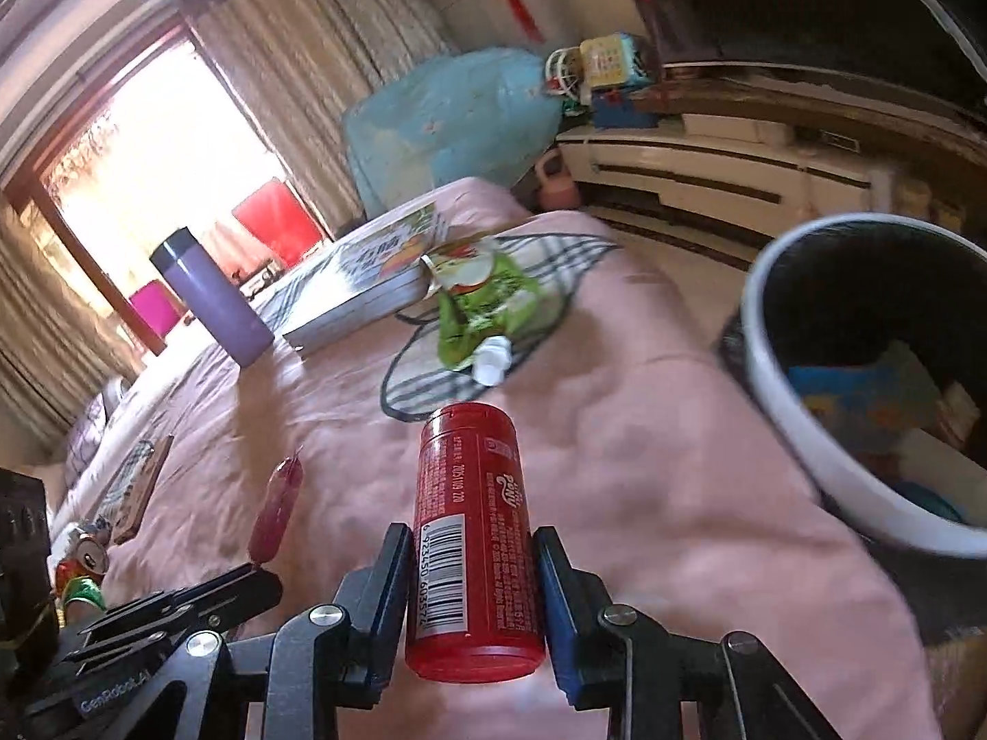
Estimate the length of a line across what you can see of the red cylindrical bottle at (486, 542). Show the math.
Physical size: about 2.9 cm
Edge pixels: (415, 542), (530, 542)
Apparent size = 530 - 415 = 115 px
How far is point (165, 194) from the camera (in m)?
2.342
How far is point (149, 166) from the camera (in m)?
2.100
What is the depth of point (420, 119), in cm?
140.9
